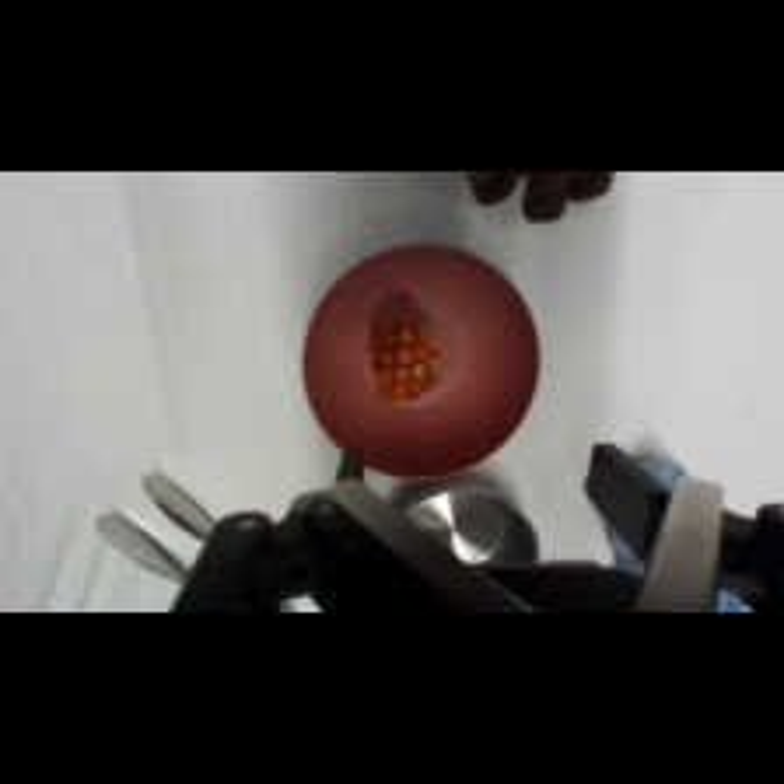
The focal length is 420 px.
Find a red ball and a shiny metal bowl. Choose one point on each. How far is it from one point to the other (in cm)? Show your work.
Red ball: pixel (404, 351), depth: about 35.2 cm
Shiny metal bowl: pixel (460, 516), depth: about 39.7 cm
Offset across the image: about 15.9 cm
Depth offset = 39.7 - 35.2 = 4.5 cm
Total distance = sqrt(offset across the image^2 + depth offset^2) = sqrt(15.9^2 + 4.5^2) = 16.5 cm
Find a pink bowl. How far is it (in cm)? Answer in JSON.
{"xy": [334, 393], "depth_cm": 33.7}
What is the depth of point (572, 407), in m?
0.377
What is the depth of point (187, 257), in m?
0.341
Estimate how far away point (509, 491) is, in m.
0.397
